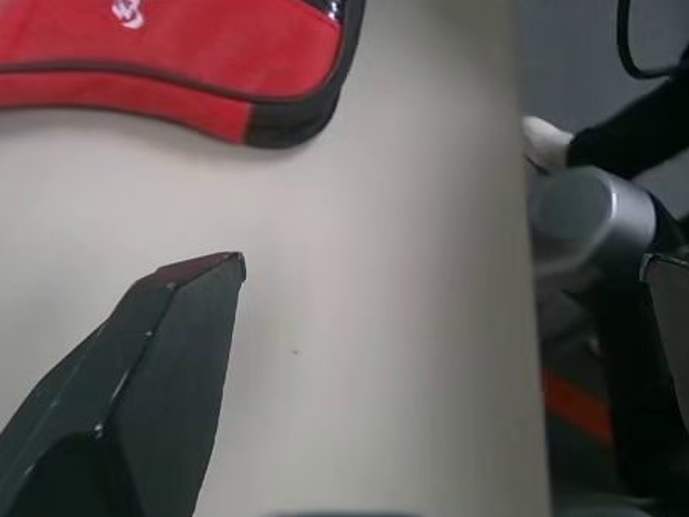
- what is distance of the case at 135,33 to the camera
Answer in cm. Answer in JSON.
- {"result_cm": 23.5}
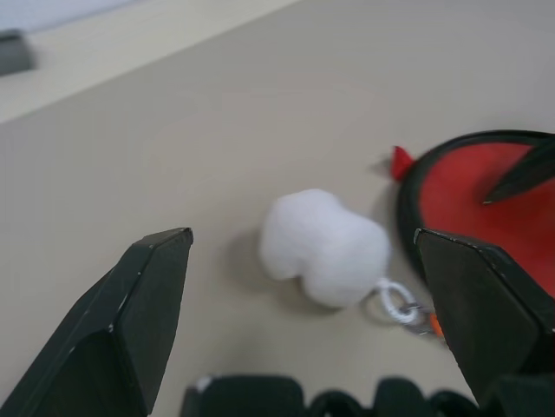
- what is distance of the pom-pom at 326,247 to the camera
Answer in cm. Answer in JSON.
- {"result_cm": 17.0}
